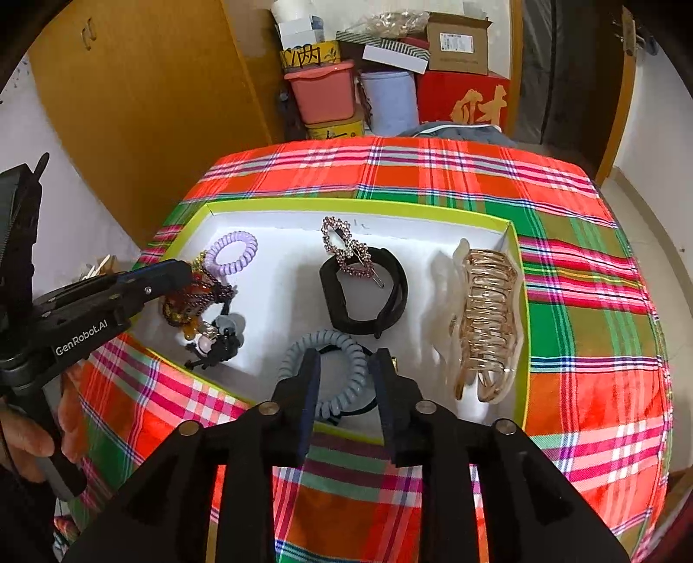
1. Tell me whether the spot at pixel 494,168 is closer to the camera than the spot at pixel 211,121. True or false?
true
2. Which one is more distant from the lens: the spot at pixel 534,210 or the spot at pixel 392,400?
the spot at pixel 534,210
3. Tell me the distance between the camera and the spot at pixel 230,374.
163 mm
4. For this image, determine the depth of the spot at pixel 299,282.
196 mm
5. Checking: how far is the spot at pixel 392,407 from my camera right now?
80 mm
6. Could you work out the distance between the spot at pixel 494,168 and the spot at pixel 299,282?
249 mm
